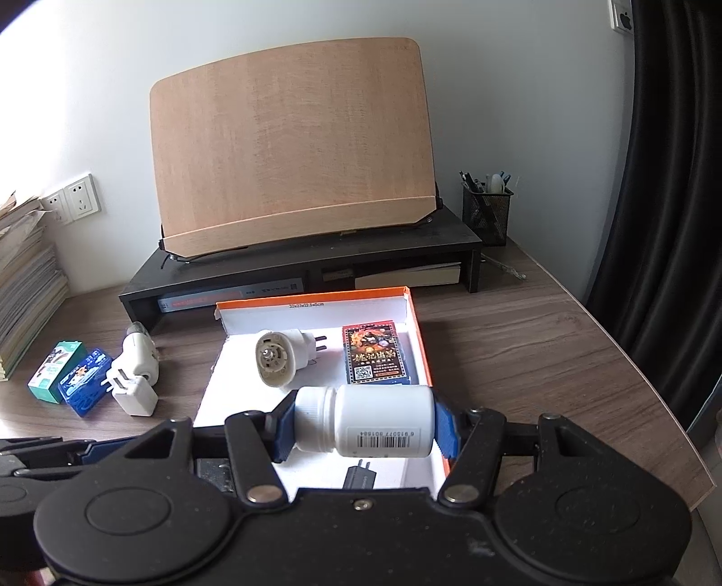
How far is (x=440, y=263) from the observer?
43.3 cm

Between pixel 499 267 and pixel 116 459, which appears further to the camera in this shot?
pixel 499 267

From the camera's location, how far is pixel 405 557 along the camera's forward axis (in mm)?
42

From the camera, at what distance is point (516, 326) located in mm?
375

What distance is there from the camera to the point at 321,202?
422 millimetres

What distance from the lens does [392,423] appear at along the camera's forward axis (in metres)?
0.11

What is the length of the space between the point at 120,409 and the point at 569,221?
0.87 meters

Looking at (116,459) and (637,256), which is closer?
(116,459)

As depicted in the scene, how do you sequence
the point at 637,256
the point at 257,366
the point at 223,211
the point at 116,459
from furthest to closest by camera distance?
the point at 637,256 > the point at 223,211 > the point at 257,366 > the point at 116,459

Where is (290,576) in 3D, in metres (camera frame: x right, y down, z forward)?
(-0.011, 0.038, 0.037)

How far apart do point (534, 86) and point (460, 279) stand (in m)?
0.42

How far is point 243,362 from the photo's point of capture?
36.0 centimetres

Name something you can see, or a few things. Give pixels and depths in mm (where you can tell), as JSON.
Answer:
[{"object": "white pill bottle", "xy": [384, 419], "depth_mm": 113}, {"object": "mesh pen cup", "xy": [488, 212]}]

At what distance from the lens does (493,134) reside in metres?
0.51

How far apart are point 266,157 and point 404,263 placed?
22.9cm

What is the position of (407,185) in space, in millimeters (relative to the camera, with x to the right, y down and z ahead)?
(59, -174, 423)

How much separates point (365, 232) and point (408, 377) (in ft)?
0.71

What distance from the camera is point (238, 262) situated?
40.5 cm
